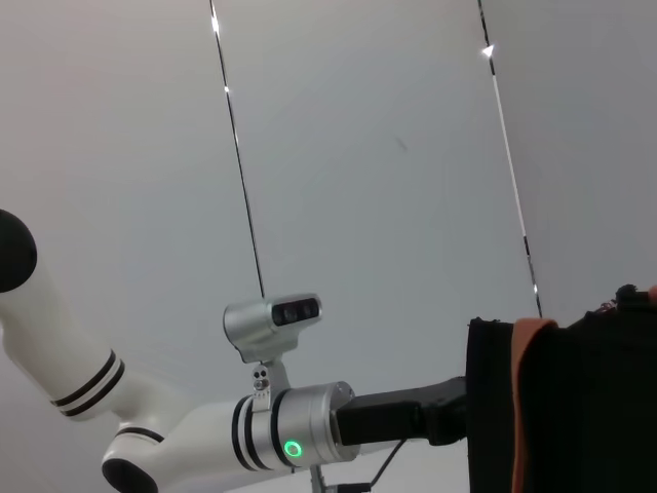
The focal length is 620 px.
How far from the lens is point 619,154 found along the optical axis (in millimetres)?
720

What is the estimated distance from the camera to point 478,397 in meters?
0.31

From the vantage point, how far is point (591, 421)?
274 millimetres

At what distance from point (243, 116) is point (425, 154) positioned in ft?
0.87

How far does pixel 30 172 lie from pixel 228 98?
0.885 feet

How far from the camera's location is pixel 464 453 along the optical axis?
75.8cm

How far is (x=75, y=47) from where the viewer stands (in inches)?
32.33

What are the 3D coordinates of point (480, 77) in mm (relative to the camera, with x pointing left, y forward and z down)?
(-218, 935, -255)

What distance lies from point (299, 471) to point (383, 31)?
2.049 ft

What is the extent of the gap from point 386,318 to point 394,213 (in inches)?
5.95

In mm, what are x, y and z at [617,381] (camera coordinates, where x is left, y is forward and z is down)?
(-121, 270, 57)

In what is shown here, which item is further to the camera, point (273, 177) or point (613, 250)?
point (273, 177)

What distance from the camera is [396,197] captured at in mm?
890

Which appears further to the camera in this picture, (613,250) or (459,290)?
(459,290)

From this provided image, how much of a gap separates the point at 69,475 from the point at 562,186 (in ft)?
2.36

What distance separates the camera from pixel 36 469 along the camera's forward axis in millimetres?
755

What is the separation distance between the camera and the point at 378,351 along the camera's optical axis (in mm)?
863

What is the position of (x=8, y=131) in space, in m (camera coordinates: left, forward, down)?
(0.412, 0.792, -0.146)

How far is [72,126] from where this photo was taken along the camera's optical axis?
2.651ft

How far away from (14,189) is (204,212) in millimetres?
232

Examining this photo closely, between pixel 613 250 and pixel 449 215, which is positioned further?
pixel 449 215
